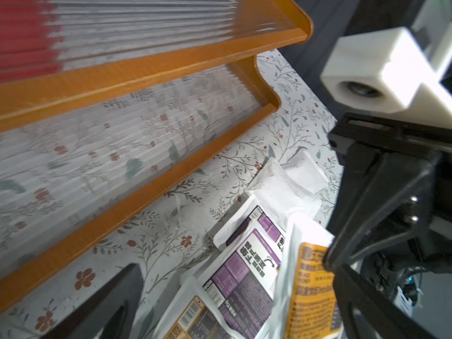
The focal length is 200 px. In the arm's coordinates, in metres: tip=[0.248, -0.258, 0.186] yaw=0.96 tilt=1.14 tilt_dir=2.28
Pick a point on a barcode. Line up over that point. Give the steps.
Barcode: at (186, 320)
Spot straight below the gripper: (162, 293)
Gap right in the picture ≈ 0.024 m
Gap up in the picture ≈ -0.022 m
Picture right, in the arm's axes = (cos(yaw), sin(yaw)) = (cos(0.96), sin(0.96)) = (0.574, 0.819)
Picture up, in the arm's axes = (-sin(yaw), cos(yaw)) = (-0.819, 0.574)
Move = gap right × picture right + gap up × picture up = 0.024 × (0.574, 0.819) + (-0.022) × (-0.819, 0.574) = (0.032, 0.007) m
New position = tip + move = (0.248, -0.258) + (0.032, 0.007) = (0.280, -0.251) m
Length of the move = √(0.032² + 0.007²) = 0.033 m
Lined up before moving (within 0.02 m)? 0.033 ≥ 0.02, so no
